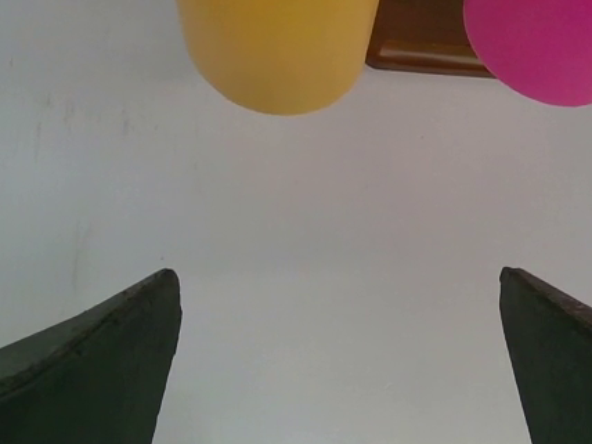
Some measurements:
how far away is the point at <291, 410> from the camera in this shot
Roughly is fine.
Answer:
I'd say 30 cm.
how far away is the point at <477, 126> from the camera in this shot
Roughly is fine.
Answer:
I'd say 34 cm.
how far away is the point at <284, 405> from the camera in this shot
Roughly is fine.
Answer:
I'd say 30 cm.
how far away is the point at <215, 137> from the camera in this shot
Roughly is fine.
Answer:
I'd say 33 cm.
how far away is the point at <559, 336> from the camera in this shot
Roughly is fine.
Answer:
I'd say 10 cm.
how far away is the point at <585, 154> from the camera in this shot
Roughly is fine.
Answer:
I'd say 34 cm.
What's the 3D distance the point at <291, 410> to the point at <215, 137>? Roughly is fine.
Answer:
Close to 16 cm.
